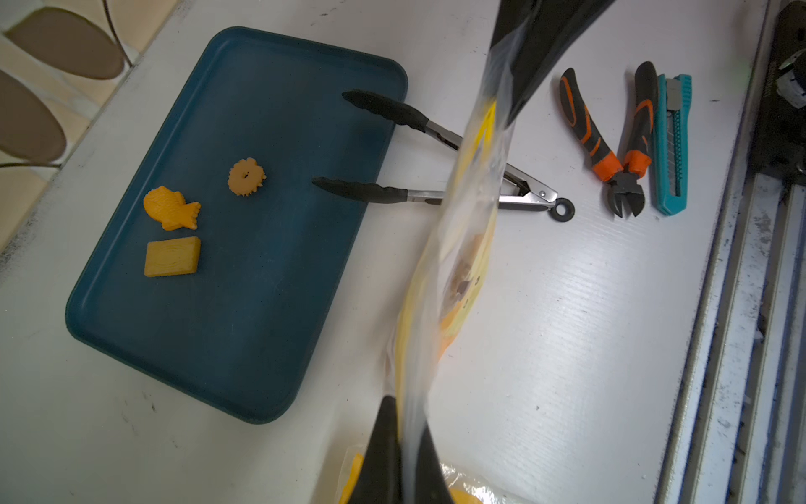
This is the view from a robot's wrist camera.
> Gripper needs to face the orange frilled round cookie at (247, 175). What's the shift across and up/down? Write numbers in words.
one hundred seventy millimetres left / seventeen millimetres up
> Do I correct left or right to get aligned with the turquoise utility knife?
right
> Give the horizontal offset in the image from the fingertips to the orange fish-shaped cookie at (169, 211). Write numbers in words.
two hundred forty-nine millimetres left
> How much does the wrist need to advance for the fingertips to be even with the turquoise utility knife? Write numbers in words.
two hundred eighteen millimetres
